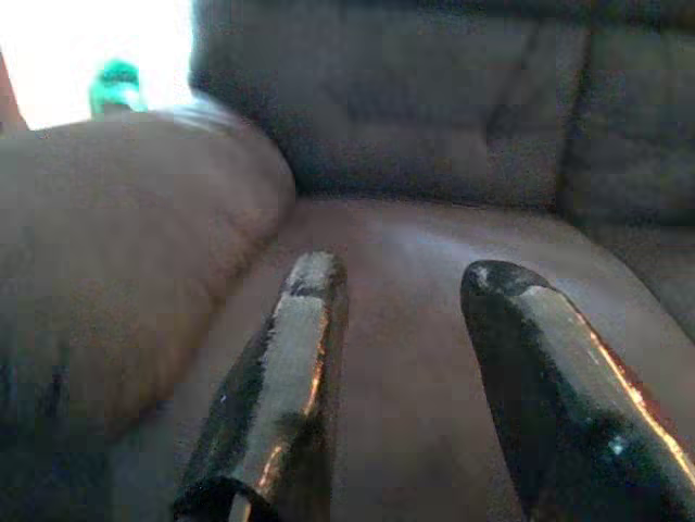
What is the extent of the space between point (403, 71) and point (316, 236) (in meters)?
0.321

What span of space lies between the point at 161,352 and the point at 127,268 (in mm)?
65

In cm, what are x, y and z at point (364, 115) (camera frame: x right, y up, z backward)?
(2.7, 21.2, -68.2)

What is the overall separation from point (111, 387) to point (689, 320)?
0.545 meters

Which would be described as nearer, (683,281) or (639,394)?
(639,394)

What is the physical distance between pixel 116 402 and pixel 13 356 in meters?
0.066

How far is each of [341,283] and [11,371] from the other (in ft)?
0.873

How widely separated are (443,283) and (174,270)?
25.4 cm

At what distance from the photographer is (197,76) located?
2.324 feet

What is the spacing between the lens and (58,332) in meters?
0.262

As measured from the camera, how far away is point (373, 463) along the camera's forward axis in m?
0.315

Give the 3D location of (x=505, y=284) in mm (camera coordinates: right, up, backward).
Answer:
(30, -6, -81)

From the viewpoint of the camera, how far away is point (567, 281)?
0.475m

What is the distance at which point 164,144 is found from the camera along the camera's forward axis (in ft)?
1.521

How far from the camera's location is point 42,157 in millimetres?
353

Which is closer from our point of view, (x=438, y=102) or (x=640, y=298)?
(x=640, y=298)

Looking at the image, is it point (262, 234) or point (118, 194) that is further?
point (262, 234)

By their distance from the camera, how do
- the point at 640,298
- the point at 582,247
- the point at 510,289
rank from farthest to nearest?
the point at 582,247 → the point at 640,298 → the point at 510,289

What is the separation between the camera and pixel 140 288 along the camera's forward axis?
0.311 metres

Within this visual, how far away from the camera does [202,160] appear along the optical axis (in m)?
0.488

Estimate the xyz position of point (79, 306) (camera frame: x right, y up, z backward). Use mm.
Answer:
(-168, -34, -274)

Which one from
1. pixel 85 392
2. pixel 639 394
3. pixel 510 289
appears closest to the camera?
pixel 639 394

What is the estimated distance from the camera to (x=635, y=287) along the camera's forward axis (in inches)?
19.91
